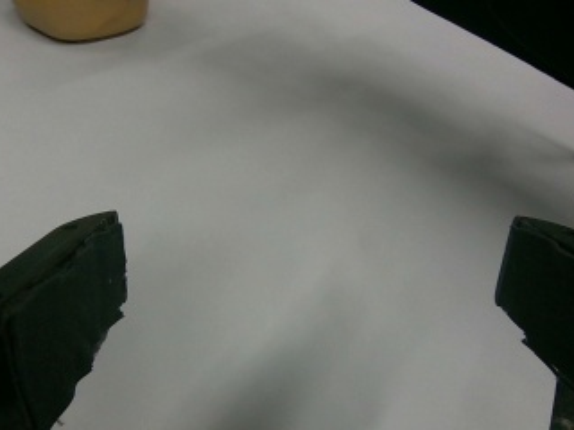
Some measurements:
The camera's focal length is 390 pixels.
Where along the depth axis is the cup at <81, 18>, counting from the camera in mm?
Answer: Approximately 223 mm.
Where along the depth axis is point <146, 226>, counting from the camera in mm?
Answer: Approximately 166 mm.
Where along the depth axis is point <521, 368>, counting from the camera in mm?
Answer: Approximately 177 mm.
